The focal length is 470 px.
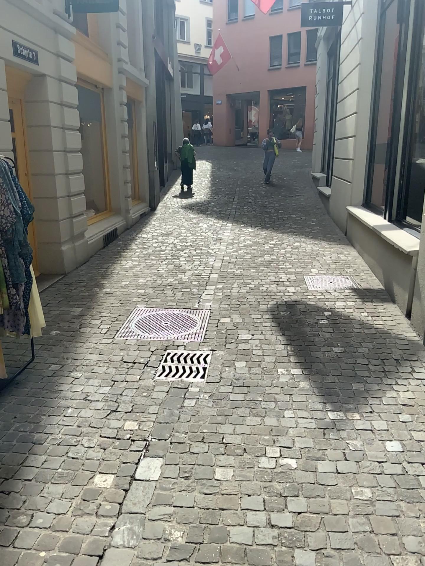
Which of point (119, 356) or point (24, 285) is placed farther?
point (119, 356)

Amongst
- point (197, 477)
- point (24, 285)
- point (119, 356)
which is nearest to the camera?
point (197, 477)

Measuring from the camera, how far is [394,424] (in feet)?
9.18

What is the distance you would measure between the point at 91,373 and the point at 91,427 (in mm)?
758

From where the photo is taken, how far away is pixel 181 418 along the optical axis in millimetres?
2916

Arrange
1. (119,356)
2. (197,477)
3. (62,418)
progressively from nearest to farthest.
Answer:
(197,477), (62,418), (119,356)

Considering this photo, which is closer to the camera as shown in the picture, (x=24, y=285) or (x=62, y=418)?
(x=62, y=418)

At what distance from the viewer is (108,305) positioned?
190 inches

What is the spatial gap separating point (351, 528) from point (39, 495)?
1.43m

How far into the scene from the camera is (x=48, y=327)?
14.3 ft

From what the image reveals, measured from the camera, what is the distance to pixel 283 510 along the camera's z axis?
83.7 inches

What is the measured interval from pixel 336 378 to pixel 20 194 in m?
2.58

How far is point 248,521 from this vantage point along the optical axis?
2068 mm

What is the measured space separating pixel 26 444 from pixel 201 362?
1482 millimetres

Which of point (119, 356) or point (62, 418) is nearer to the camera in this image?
point (62, 418)

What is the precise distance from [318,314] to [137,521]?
3.09 metres

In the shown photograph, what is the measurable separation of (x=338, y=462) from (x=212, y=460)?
66 centimetres

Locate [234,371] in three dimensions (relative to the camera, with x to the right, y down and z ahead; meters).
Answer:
(0.17, 0.71, 3.55)

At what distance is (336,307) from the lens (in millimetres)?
4902

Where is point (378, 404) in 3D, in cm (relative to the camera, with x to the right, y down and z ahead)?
(107, 82, 302)

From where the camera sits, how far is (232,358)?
149 inches

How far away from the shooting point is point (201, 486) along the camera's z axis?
229 cm

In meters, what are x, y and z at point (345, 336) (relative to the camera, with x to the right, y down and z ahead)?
(1.18, 0.53, 4.17)
